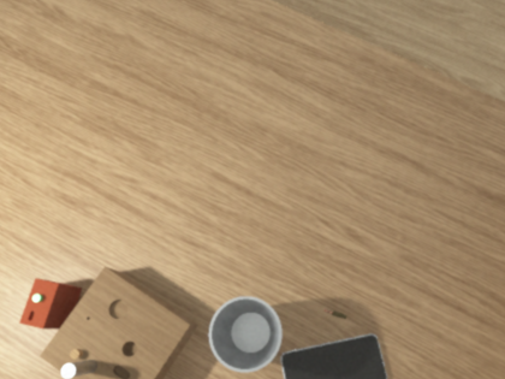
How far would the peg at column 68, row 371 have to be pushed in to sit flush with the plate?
69 mm.

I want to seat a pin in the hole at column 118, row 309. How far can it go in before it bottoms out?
8 mm.

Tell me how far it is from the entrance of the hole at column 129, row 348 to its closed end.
13 mm.

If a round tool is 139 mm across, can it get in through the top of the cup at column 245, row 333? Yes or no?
No.

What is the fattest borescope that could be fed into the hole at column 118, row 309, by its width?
28 mm.

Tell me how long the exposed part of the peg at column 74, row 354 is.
12 mm.

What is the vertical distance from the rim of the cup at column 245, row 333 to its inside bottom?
105 mm.

